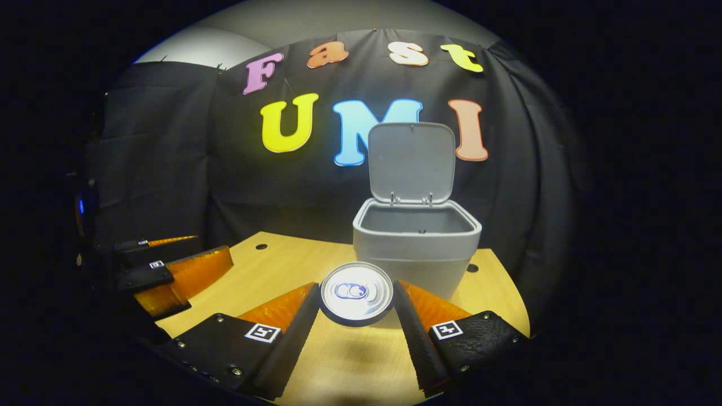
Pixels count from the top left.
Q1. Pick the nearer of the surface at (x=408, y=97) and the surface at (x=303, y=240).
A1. The surface at (x=408, y=97)

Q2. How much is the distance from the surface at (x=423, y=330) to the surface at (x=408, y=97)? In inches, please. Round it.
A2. Roughly 30 inches

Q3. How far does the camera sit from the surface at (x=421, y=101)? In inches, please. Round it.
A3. Roughly 22 inches

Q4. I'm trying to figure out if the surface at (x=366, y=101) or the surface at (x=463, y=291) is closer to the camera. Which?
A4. The surface at (x=463, y=291)

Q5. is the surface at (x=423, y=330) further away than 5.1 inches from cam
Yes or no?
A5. No

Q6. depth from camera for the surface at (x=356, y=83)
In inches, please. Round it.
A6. Roughly 23 inches

